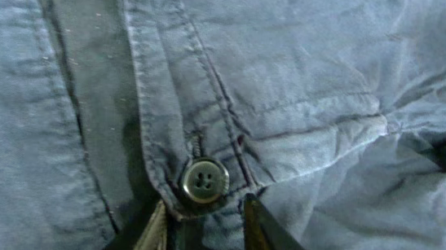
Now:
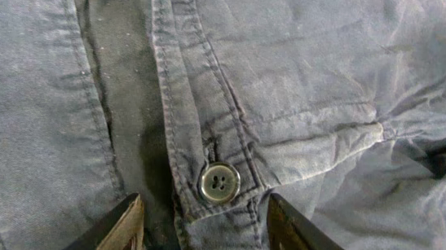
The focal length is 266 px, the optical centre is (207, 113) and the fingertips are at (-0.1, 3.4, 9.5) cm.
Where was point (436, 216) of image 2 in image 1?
[445, 212]
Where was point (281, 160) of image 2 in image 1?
[276, 156]
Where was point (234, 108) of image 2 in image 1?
[222, 97]
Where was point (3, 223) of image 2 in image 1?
out of view
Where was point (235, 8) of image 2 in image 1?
out of view
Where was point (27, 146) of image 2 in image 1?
out of view
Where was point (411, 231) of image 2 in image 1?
[419, 229]
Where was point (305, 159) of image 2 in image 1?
[302, 154]
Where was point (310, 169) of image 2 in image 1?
[308, 165]
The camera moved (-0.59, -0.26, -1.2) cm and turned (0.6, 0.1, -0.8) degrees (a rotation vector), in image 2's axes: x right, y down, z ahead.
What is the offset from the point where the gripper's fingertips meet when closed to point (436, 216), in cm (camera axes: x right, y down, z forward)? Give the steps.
Match in image 1: (445, 212)
Lens distortion: small
Corrected for the turn = (445, 212) rotated by (-0.6, -0.1, 0.8) degrees = (444, 218)
Disparity in x = 444 − 436 = 8 px, too small to triangulate
Depth ≈ 17.9 cm
Right of the camera ≈ 15.6 cm
Down from the camera ≈ 7.1 cm
Offset = (right, down, depth) − fingertips = (15.6, 7.1, 17.9) − (-0.1, 3.4, 9.5) = (15.7, 3.7, 8.4) cm
Would closing now pinch that exact spot? no
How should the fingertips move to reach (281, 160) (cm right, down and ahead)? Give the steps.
Match in image 1: (276, 156)
Lens distortion: small
Corrected for the turn = (276, 156) rotated by (-0.6, -0.1, 0.8) degrees = (275, 160)
Disparity in x = 275 − 281 = -6 px, too small to triangulate
Depth ≈ 12.6 cm
Right of the camera = (x − centre x) × depth / focal length = (281 − 207) × 12.6 / 266 = 3.5 cm
Down from the camera = (y − centre y) × depth / focal length = (160 − 113) × 12.6 / 266 = 2.2 cm
Offset = (right, down, depth) − fingertips = (3.5, 2.2, 12.6) − (-0.1, 3.4, 9.5) = (3.6, -1.2, 3.1) cm
Would closing now pinch that exact spot? no
